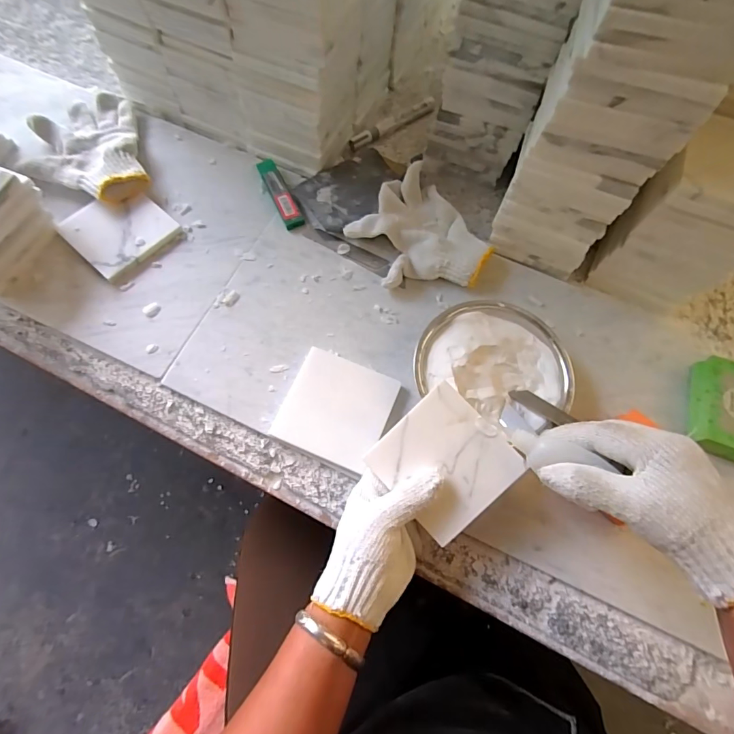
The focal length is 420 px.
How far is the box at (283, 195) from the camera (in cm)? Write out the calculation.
Opposite edges: (262, 160), (297, 227)
Physical size ≈ 9.2 cm
Size in the image = √((297 - 262)² + (227 - 160)²) = 76 px
Distance from the camera = focal length × physical size / size in the image = 420 × 9.2 / 76 = 50.8 cm
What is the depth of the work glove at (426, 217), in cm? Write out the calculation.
Opposite edges: (382, 182), (465, 287)
Physical size ≈ 15.0 cm
Size in the image = √((465 - 382)² + (287 - 182)²) = 134 px
Distance from the camera = focal length × physical size / size in the image = 420 × 15.0 / 134 = 47.0 cm
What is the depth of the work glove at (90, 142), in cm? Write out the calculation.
Opposite edges: (15, 169), (145, 170)
Physical size ≈ 15.8 cm
Size in the image = √((145 - 15)² + (170 - 169)²) = 130 px
Distance from the camera = focal length × physical size / size in the image = 420 × 15.8 / 130 = 51.0 cm
